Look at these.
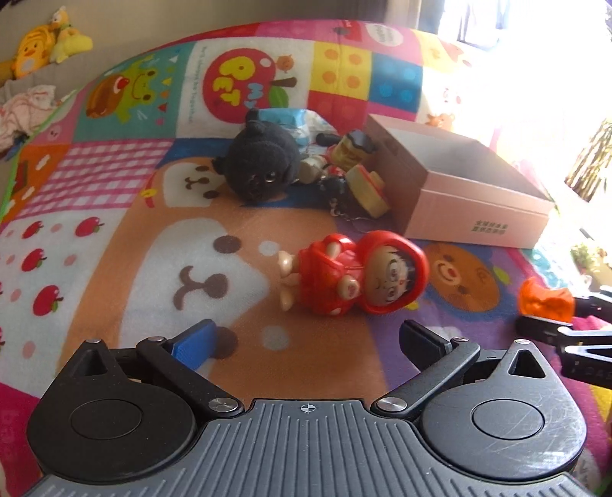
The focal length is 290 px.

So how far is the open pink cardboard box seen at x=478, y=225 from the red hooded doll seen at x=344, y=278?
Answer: About 182 millimeters.
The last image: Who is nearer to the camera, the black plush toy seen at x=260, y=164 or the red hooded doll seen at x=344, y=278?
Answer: The red hooded doll.
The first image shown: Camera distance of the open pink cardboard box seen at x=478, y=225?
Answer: About 245 millimeters.
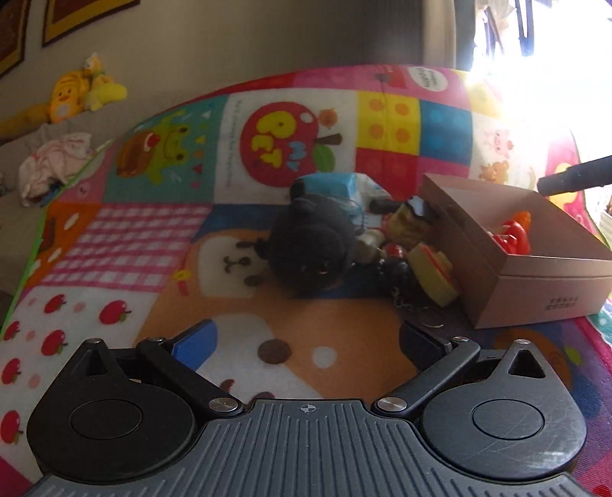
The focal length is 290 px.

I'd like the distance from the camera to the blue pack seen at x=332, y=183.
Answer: About 274 millimeters.
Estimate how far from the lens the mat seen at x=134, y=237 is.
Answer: About 311 millimeters.
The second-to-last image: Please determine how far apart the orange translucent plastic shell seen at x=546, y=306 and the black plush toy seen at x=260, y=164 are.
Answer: About 272 millimeters.
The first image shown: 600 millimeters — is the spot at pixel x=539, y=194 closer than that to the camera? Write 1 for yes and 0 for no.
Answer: 1
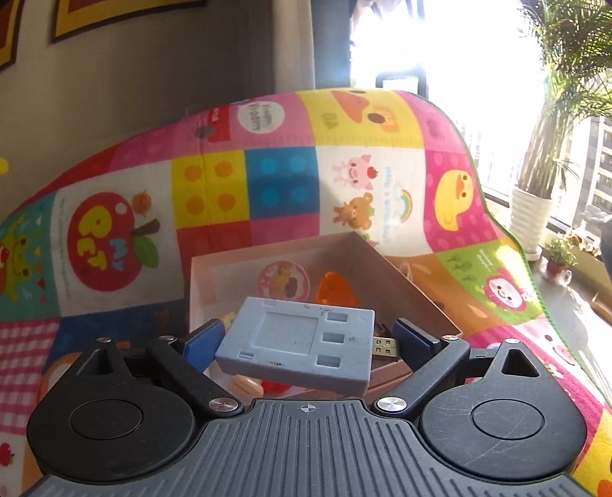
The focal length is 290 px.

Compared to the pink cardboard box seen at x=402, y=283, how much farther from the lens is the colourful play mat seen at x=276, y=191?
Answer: About 117 millimeters.
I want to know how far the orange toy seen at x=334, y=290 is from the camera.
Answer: About 307 millimeters.
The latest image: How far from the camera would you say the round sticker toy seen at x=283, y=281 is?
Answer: About 289 millimeters.
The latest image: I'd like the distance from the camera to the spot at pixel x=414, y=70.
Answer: About 2112 millimeters.
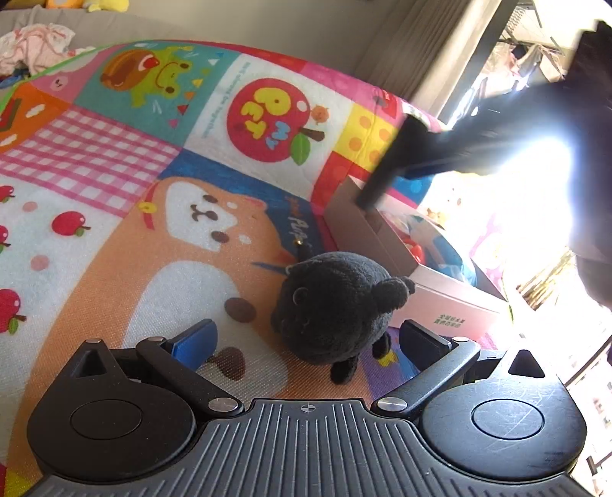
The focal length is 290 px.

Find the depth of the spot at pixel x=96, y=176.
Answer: About 207 millimeters.
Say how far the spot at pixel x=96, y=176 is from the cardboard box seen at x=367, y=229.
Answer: About 273 millimeters.
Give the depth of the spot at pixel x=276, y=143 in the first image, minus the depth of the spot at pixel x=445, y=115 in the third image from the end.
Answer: -141 millimeters.
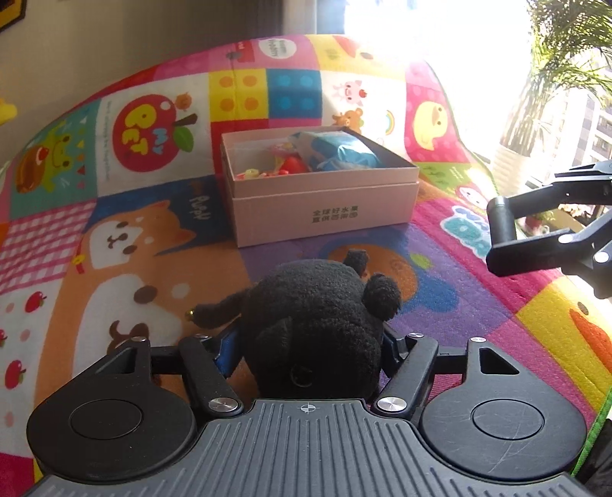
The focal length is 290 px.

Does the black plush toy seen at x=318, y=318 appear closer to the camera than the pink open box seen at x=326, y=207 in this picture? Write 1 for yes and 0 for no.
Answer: 1
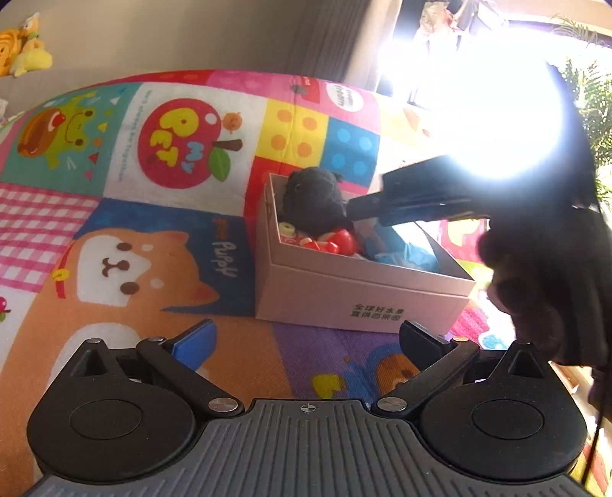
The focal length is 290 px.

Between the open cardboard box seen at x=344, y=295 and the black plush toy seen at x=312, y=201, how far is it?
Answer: About 122 millimeters.
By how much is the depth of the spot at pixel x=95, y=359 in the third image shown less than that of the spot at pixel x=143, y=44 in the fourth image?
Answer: 236 millimeters.
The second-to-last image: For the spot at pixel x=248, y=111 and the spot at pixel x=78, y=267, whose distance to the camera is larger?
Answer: The spot at pixel x=248, y=111.
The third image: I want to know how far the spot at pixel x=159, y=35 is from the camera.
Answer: About 769 millimeters.
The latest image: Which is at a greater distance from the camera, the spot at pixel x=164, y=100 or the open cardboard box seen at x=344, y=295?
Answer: The spot at pixel x=164, y=100.
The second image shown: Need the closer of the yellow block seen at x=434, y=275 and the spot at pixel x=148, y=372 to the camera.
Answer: The spot at pixel x=148, y=372.
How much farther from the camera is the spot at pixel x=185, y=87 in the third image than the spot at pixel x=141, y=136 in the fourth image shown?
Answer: 615 millimeters.
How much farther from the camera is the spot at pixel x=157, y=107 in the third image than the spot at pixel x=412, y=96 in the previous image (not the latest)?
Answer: 383 millimeters.
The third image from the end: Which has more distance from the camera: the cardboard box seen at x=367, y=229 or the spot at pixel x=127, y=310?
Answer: The cardboard box seen at x=367, y=229.
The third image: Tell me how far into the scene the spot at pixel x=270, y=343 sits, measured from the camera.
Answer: About 131 millimeters.
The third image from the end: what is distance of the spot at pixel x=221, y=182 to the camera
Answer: About 322 millimeters.
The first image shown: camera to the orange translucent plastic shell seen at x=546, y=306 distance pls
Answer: About 173 millimeters.
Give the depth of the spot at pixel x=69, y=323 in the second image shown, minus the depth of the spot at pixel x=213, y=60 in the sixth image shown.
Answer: -745 millimeters.
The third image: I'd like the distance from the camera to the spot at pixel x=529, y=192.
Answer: About 1240 millimeters.
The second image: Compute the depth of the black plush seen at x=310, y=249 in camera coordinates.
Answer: About 200 millimeters.
